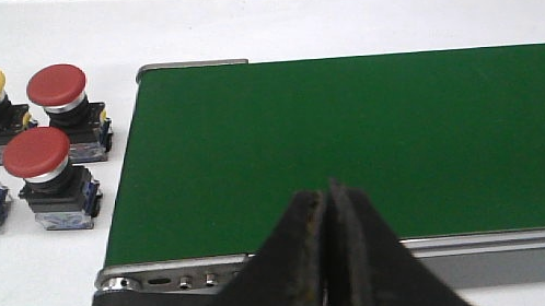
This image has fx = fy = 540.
1. If you push the red button at <56, 84> toward the centre of the photo, on which side of it are you, left or right?
left
2. Trimming one side off the image so that the red button at <56, 84> stays in, which side goes, the left or right?
right
